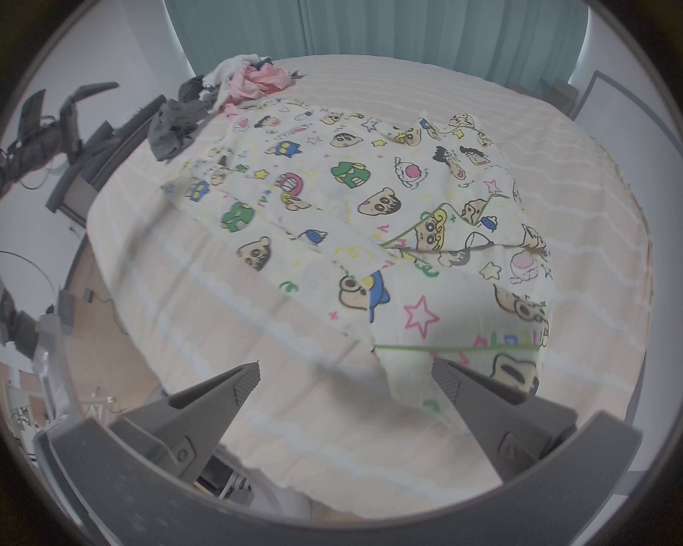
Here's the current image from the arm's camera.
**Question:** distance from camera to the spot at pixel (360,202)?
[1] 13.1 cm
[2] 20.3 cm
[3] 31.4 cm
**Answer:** [2]

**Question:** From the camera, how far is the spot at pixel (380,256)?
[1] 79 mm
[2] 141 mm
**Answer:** [2]

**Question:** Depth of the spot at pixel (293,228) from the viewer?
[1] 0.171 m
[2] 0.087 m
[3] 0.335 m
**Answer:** [1]

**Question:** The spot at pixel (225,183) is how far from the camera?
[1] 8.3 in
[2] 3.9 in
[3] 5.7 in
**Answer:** [1]

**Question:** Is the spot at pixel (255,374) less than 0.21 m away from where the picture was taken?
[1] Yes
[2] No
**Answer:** [1]

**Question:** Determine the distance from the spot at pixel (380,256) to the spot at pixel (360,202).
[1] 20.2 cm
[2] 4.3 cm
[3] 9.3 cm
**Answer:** [3]

